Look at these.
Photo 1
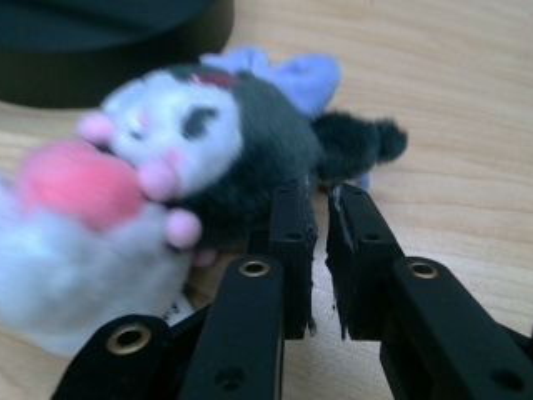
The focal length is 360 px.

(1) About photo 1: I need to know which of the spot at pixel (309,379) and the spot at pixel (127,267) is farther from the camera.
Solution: the spot at pixel (309,379)
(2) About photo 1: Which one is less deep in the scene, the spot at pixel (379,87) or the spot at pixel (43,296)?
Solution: the spot at pixel (43,296)
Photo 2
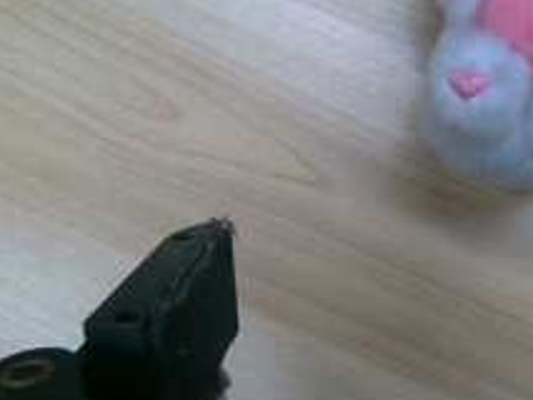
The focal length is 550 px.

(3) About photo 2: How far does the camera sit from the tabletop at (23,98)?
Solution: ~180 millimetres
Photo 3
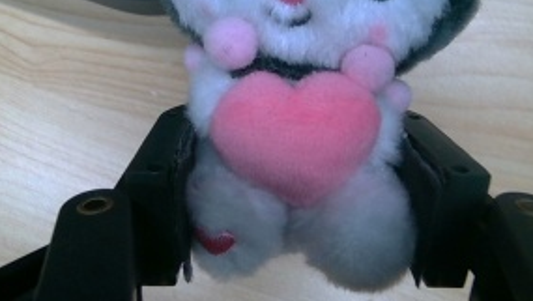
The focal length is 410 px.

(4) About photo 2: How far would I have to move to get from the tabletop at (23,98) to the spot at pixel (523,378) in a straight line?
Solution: ~169 millimetres
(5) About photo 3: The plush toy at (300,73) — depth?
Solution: ~67 millimetres
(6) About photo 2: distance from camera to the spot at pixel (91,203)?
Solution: ~171 millimetres
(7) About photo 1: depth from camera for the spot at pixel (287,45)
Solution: ~196 millimetres
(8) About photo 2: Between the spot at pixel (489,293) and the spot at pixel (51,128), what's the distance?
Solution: ~138 millimetres
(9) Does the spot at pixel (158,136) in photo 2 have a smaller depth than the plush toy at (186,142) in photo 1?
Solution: no
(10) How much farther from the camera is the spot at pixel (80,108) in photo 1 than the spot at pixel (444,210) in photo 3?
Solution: 87 millimetres
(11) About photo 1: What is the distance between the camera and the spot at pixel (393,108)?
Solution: ~176 millimetres
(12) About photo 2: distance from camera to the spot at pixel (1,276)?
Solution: ~171 millimetres
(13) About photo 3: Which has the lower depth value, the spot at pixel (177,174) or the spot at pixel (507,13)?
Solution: the spot at pixel (177,174)
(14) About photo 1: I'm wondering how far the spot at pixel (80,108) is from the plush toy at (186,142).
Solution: ~91 millimetres
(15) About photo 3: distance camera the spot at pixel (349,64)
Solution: ~65 millimetres
